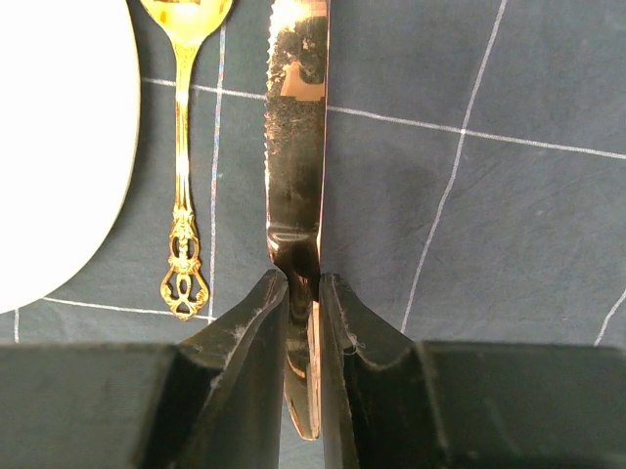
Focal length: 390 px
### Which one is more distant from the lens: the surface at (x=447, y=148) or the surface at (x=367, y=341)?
The surface at (x=447, y=148)

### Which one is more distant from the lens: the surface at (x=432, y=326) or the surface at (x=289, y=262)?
The surface at (x=432, y=326)

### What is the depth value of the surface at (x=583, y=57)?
Roughly 12.6 cm

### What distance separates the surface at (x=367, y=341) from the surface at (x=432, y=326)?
Roughly 10.3 cm

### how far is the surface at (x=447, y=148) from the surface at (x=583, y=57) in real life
Roughly 5.1 cm

